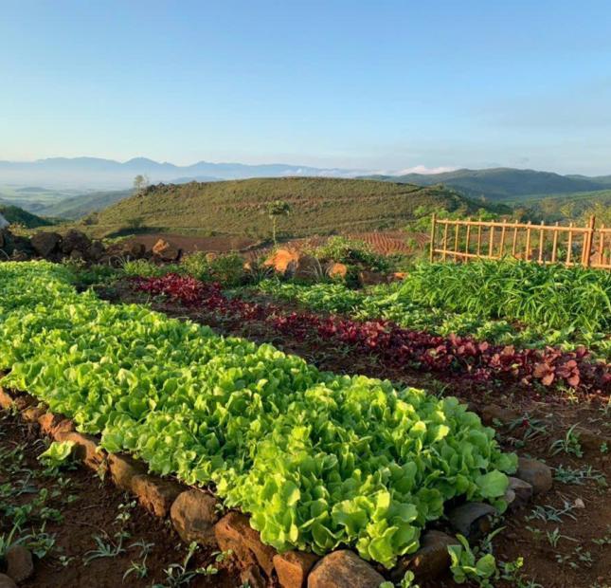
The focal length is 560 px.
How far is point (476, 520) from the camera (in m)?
2.285
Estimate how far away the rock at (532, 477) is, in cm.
265.2
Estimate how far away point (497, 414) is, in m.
3.406
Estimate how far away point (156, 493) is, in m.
2.582
